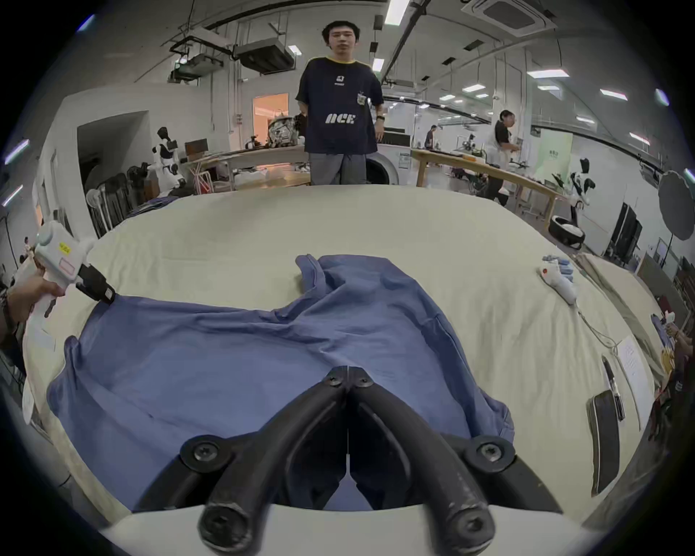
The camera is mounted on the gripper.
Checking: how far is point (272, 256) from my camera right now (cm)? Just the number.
36.5

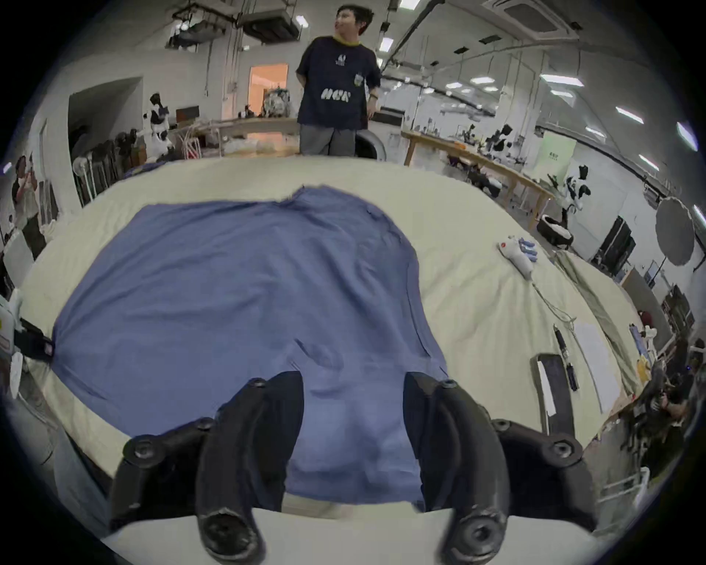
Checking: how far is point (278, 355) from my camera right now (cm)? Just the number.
19.7

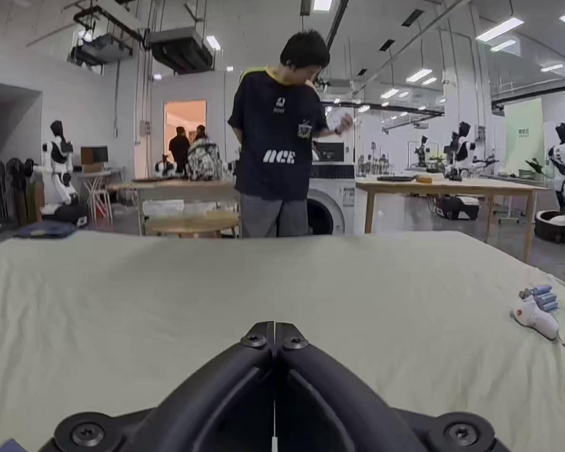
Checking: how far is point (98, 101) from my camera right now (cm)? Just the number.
469.1

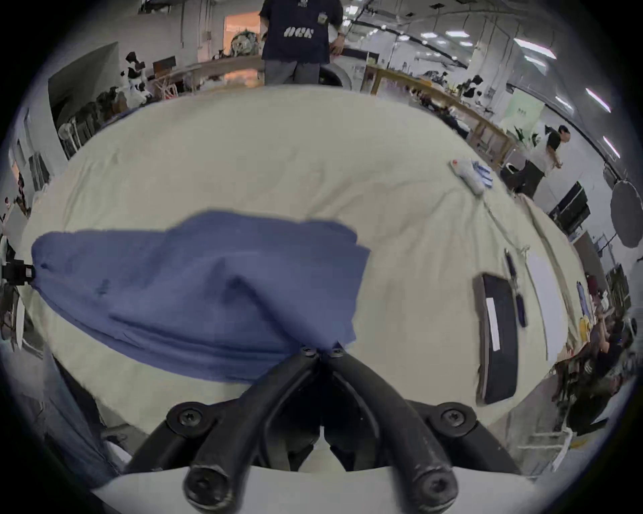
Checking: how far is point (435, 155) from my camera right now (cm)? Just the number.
34.4

